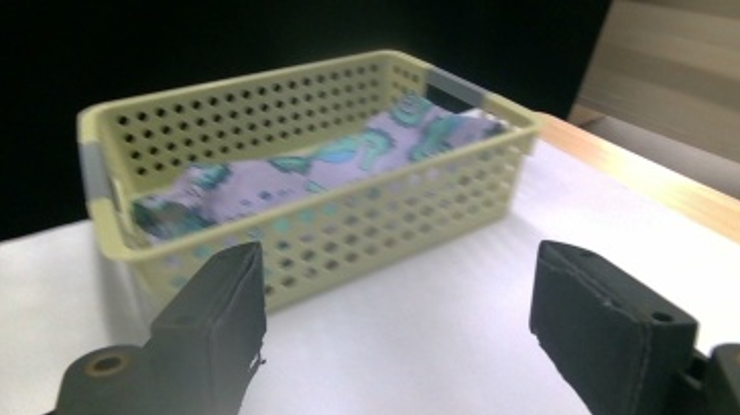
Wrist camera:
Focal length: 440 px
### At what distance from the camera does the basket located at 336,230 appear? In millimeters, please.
271 mm.

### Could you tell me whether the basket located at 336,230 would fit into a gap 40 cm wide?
Yes.

